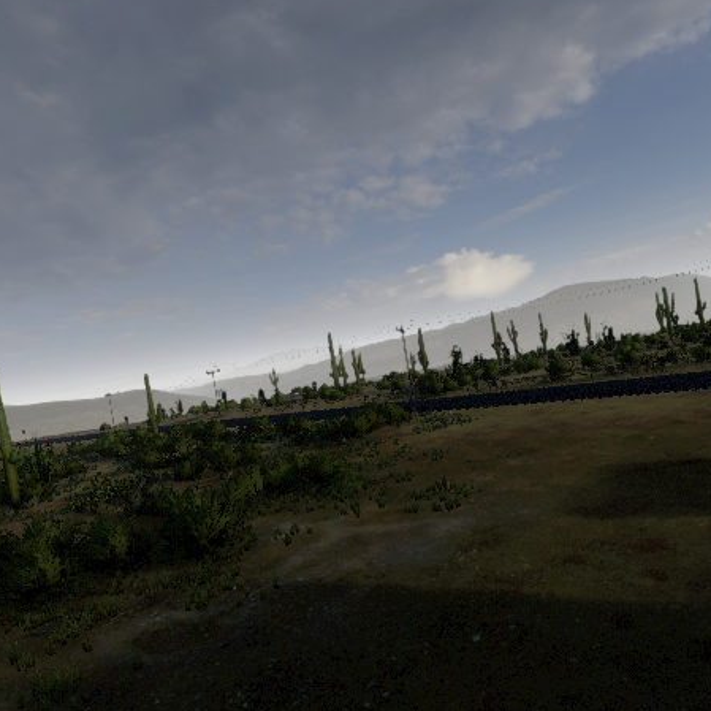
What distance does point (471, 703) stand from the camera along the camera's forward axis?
7.47 m

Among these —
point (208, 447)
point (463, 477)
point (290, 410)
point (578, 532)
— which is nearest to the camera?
point (578, 532)

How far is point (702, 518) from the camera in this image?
1179cm

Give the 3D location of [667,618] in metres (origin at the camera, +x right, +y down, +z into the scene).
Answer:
(5.45, 4.61, 8.37)

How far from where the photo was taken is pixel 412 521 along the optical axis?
16.6 m

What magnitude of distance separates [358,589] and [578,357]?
68.4 m

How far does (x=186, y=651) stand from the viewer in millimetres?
11284

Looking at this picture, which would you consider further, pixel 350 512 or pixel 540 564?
pixel 350 512

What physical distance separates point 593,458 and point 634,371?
24.7 m

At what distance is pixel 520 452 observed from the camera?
893 inches

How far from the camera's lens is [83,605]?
14.7 m

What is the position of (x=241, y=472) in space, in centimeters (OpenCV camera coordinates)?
(-693, 729, 3185)

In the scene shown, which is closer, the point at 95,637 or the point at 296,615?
the point at 296,615

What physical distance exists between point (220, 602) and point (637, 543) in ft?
34.7

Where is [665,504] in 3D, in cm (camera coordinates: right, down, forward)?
(856, 413, 1324)

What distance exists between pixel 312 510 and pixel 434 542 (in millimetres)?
7438

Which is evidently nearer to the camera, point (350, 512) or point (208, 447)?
point (350, 512)

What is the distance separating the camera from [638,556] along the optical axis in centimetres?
1081

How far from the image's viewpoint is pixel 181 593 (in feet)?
48.5

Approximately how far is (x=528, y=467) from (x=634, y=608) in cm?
1113

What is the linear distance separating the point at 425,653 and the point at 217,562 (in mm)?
9679

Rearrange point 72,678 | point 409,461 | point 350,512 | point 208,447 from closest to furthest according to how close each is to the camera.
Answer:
1. point 72,678
2. point 350,512
3. point 409,461
4. point 208,447

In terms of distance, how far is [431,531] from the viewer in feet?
50.2
